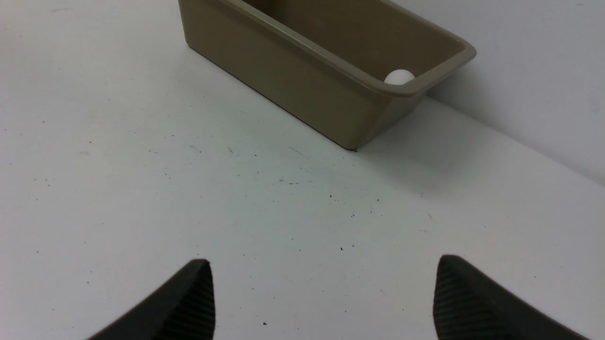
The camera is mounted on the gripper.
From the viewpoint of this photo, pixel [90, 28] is 469 millimeters away.
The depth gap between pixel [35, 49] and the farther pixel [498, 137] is 140 millimeters.
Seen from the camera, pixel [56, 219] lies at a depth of 281 millimeters.
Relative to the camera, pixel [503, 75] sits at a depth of 537 millimeters.
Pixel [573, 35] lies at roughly 481 millimeters from the camera.
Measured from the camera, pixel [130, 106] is 389 millimeters away.
